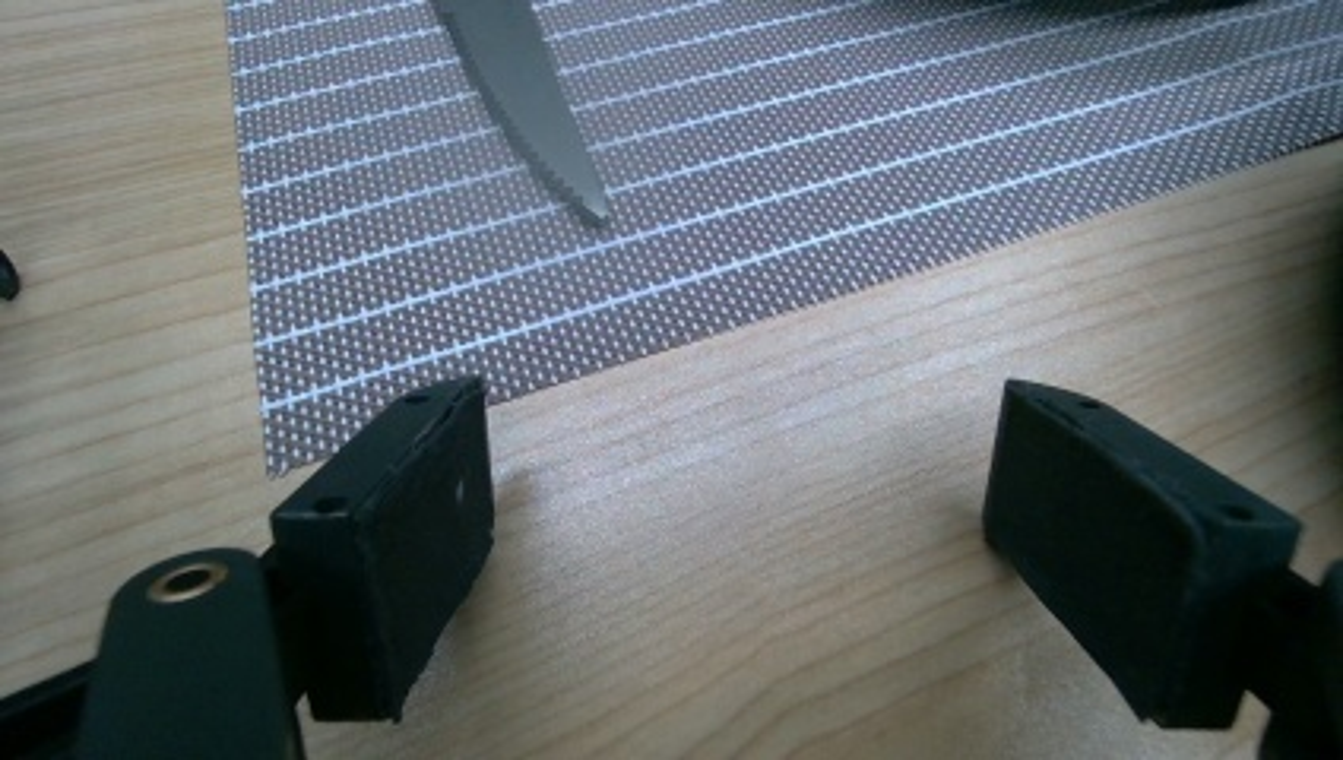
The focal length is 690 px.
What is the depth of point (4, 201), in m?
0.133
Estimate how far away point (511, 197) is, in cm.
13.3
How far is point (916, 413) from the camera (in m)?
0.111
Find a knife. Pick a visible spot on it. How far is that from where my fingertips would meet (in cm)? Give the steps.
Where the fingertips would meet: pixel (732, 427), depth ≈ 11.4 cm
Knife: pixel (565, 172), depth ≈ 13.4 cm
Ahead = object depth - fingertip depth = 13.4 - 11.4 = 2.0 cm
Right of the fingertips ≈ -3.1 cm
Down from the fingertips ≈ -4.8 cm
Straight-line distance = √(ahead² + right² + down²) = √(2.0² + (-3.1)² + (-4.8)²) = 6.1 cm
